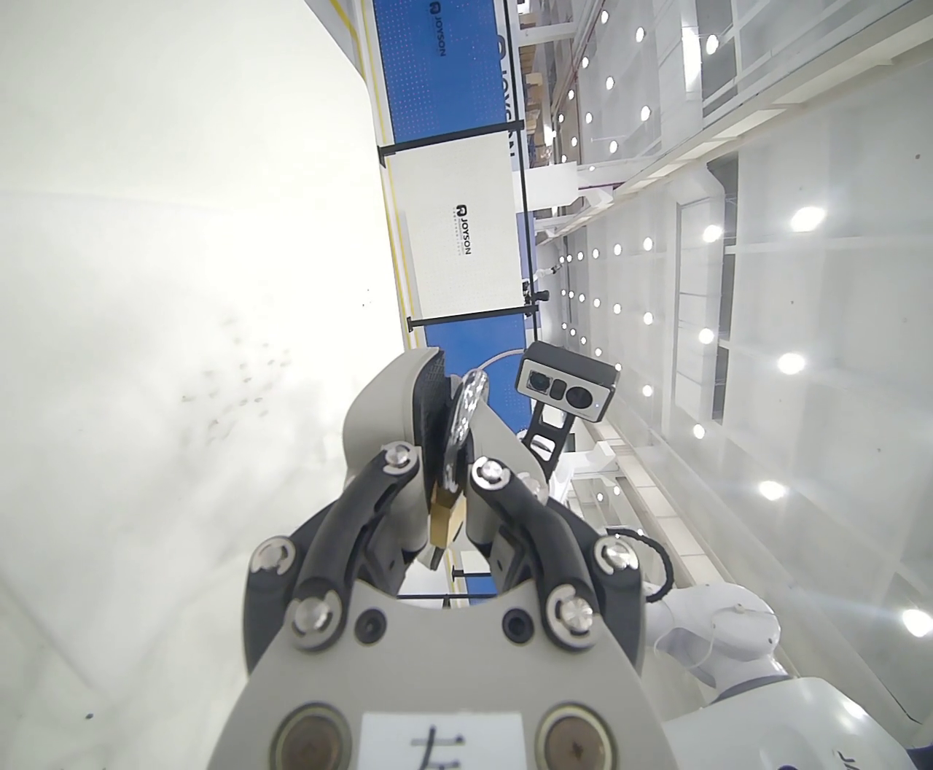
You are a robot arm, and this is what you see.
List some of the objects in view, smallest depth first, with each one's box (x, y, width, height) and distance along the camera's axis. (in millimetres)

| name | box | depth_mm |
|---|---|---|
| blue banner | [373, 0, 133, 143] | 2453 |
| white banner | [493, 0, 36, 171] | 2489 |
| white banner | [386, 133, 137, 184] | 2756 |
| blue banner | [425, 315, 106, 118] | 3168 |

